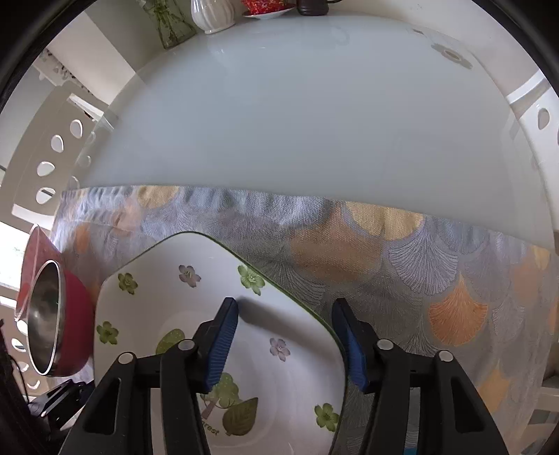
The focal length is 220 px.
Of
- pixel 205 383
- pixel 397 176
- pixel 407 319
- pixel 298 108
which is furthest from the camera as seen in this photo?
pixel 298 108

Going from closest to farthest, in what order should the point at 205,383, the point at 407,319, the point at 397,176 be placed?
the point at 205,383 → the point at 407,319 → the point at 397,176

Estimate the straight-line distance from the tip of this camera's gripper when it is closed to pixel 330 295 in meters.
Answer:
0.03

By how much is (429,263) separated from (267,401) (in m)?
0.15

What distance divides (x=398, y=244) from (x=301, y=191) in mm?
82

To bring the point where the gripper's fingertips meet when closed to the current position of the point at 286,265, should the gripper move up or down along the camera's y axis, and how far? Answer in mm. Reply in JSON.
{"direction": "up", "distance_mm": 23}

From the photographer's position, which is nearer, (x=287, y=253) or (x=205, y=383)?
(x=205, y=383)

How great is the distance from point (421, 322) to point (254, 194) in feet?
0.50

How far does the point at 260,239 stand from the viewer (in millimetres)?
143

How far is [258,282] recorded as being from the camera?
0.371 feet

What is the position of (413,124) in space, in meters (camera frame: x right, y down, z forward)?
(0.130, -0.118, 0.158)

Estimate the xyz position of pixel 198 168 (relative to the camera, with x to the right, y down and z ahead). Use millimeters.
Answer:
(-76, -71, 181)

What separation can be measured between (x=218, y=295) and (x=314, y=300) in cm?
6.0

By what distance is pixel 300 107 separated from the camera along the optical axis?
0.590 ft

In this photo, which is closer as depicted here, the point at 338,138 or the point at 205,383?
the point at 205,383

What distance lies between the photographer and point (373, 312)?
12.7 centimetres

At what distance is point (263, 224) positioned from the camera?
0.480ft

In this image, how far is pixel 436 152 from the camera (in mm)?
149

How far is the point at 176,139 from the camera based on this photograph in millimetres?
197

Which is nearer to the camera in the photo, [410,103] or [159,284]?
[159,284]

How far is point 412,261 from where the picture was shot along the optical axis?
5.31 inches

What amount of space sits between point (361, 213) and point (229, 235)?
94 millimetres

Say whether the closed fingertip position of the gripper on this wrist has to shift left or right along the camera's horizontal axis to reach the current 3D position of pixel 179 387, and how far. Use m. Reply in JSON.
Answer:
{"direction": "left", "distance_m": 0.034}

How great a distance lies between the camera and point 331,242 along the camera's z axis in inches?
5.54

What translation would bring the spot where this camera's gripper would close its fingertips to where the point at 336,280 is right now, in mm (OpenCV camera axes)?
(34, -14, 4)

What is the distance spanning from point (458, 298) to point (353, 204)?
11.1 centimetres

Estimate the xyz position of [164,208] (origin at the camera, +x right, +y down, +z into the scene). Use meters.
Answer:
(-0.099, -0.031, 0.162)
